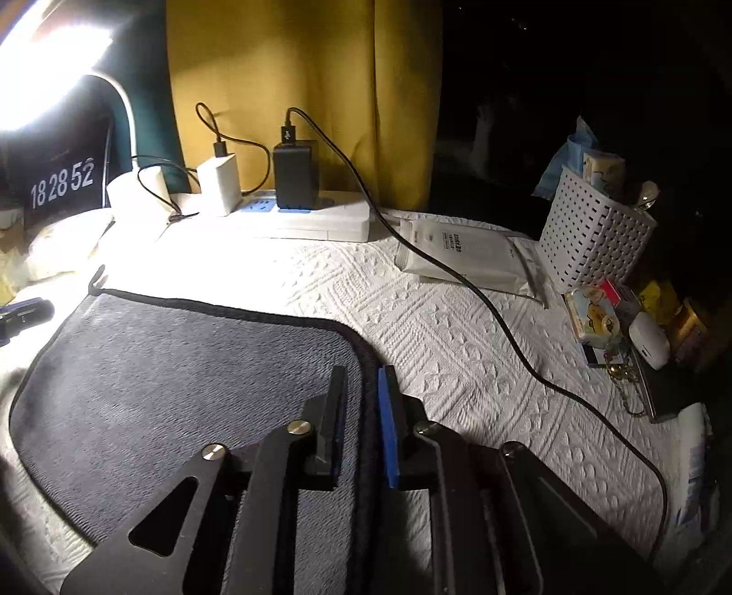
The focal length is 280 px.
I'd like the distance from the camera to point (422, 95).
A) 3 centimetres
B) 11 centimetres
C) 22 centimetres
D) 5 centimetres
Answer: C
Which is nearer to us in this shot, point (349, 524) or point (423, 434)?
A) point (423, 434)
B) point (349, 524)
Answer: A
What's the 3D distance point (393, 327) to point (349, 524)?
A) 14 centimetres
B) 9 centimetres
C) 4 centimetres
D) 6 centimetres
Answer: A
